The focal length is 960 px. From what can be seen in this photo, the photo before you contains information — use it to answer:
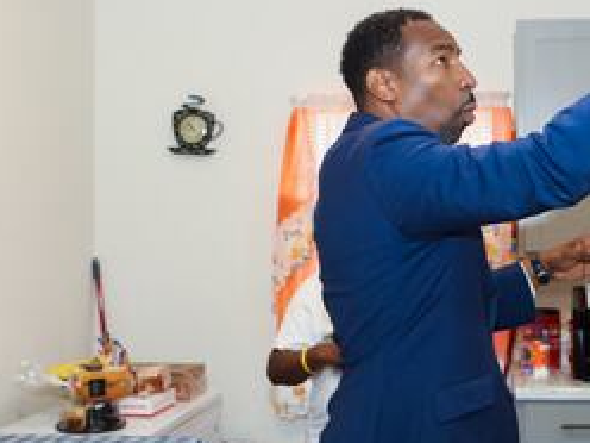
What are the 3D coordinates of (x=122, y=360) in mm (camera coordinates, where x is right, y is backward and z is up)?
(-597, -3451, -486)

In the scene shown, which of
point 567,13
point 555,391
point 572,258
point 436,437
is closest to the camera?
point 436,437

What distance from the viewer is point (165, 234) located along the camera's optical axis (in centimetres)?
413

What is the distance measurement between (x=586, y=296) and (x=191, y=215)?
168 cm

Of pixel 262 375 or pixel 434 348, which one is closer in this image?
pixel 434 348

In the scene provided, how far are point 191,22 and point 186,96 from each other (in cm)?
31

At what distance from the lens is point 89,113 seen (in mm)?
4120

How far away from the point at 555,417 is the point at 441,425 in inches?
73.7

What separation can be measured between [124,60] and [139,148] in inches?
15.0

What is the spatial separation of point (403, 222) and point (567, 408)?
2.04m

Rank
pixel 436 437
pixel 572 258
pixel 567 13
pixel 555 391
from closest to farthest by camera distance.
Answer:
pixel 436 437, pixel 572 258, pixel 555 391, pixel 567 13

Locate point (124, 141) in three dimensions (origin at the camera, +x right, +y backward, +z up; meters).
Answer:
(-0.71, -4.16, 0.34)

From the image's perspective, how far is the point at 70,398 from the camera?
10.9 feet

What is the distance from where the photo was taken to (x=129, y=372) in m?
3.23

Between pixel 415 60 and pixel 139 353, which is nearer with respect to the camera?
pixel 415 60

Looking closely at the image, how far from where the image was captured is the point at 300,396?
12.5 ft

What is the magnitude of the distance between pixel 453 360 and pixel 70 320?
262cm

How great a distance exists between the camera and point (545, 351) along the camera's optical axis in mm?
3601

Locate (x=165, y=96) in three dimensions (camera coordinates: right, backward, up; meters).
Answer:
(-0.54, -4.13, 0.53)

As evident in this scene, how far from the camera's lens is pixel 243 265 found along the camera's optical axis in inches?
160

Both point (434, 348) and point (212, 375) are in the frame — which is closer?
point (434, 348)

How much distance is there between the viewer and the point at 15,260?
3.48 m

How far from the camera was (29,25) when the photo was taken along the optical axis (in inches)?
142
